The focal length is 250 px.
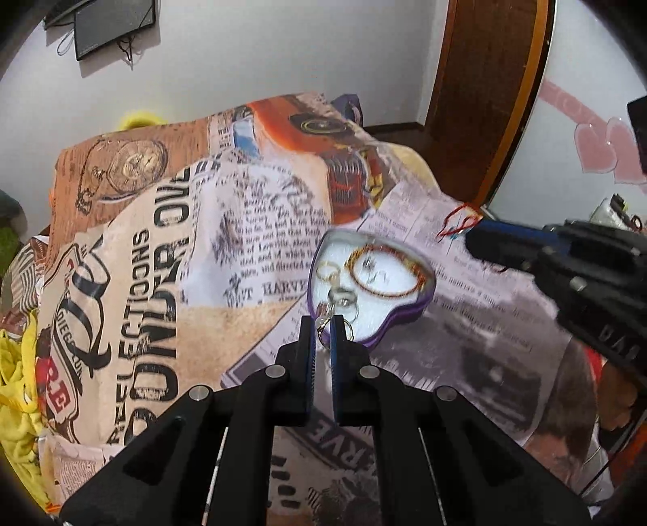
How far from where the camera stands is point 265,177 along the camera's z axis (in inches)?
10.08

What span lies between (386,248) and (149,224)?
0.235 meters

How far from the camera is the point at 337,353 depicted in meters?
0.091

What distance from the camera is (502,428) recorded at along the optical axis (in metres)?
0.114

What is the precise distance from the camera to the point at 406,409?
5.9cm

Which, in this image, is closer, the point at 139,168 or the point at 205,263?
the point at 205,263

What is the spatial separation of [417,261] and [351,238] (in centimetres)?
5.9

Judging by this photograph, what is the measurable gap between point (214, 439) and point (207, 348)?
0.118 m

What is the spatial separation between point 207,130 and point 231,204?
468 millimetres

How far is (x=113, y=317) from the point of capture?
15.5cm

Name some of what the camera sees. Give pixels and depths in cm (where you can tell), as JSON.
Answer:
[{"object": "gold-and-red bangle", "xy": [384, 273]}, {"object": "purple heart-shaped tin", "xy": [398, 318], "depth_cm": 17.3}, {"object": "bracelet", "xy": [459, 220]}, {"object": "wooden door", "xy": [485, 81], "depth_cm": 110.0}, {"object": "small ring", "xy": [323, 323]}]

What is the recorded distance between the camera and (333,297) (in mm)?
178

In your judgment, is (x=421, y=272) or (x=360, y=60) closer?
(x=421, y=272)

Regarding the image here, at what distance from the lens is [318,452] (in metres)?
0.123

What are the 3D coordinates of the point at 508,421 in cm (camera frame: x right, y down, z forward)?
(13.6, 11.8, 11.6)

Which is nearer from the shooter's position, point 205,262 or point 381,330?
point 381,330

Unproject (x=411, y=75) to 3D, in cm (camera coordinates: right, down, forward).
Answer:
(66.8, -142.3, 142.7)

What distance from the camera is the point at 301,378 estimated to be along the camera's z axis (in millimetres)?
78
